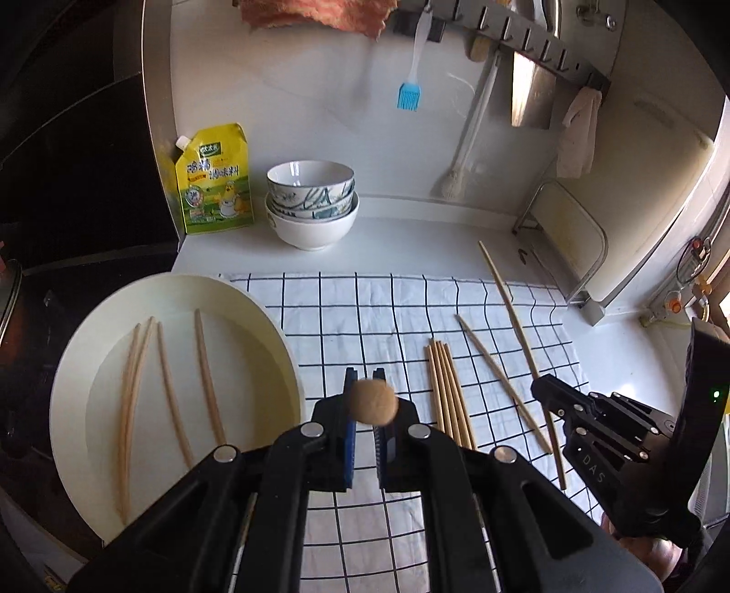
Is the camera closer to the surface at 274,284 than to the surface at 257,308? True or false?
False
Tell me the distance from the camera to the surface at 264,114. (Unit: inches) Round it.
13
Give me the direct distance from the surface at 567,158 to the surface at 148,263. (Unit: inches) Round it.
28
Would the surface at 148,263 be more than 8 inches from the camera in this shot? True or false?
True
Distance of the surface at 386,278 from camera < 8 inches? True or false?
False
